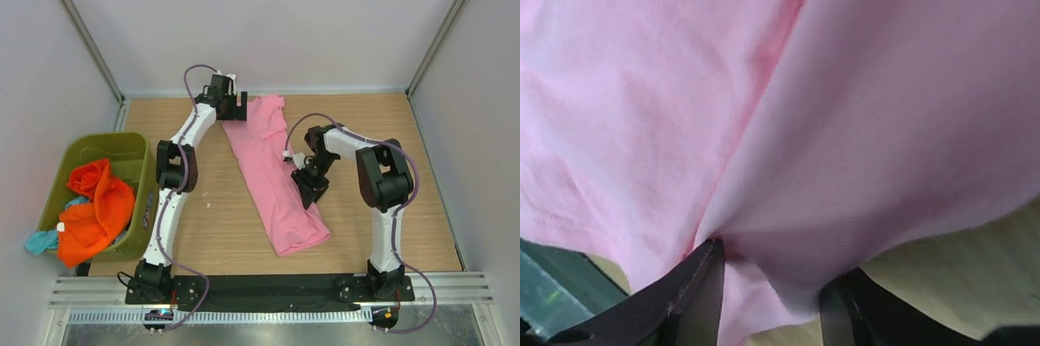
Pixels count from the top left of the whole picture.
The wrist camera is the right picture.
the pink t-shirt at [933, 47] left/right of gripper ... right
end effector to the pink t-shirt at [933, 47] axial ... 0.2 in
